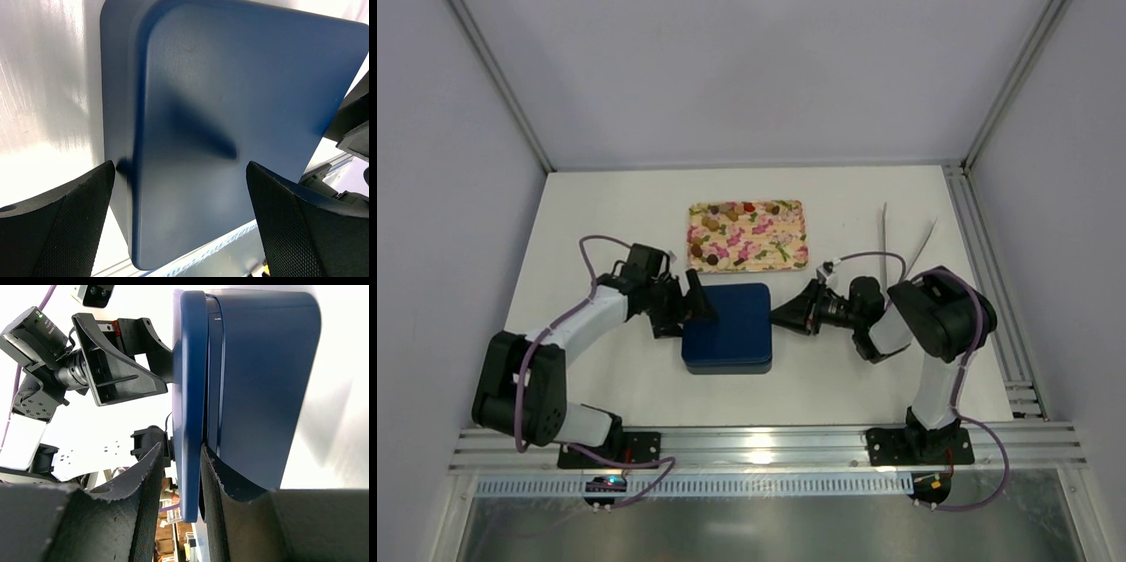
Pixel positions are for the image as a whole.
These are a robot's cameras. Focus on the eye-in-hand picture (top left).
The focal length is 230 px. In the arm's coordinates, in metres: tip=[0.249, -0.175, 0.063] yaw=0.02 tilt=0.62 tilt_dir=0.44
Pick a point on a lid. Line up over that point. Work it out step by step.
Lid: at (231, 115)
Spot straight below the gripper: (180, 167)
Error right in the image ≈ 0.025 m
Error up in the image ≈ 0.039 m
Image right, in the arm's axes = (cos(yaw), sin(yaw)) = (cos(0.02), sin(0.02)) = (1.000, 0.020)
Image up, in the arm's axes = (-sin(yaw), cos(yaw)) = (-0.020, 1.000)
Move = error right × image right + error up × image up = 0.025 × (1.000, 0.020) + 0.039 × (-0.020, 1.000) = (0.024, 0.040) m
New position = tip + move = (0.249, -0.175) + (0.024, 0.040) = (0.273, -0.135) m
Length of the move = √(0.024² + 0.040²) = 0.047 m
Lined up before moving (within 0.02 m)? 0.047 ≥ 0.02, so no
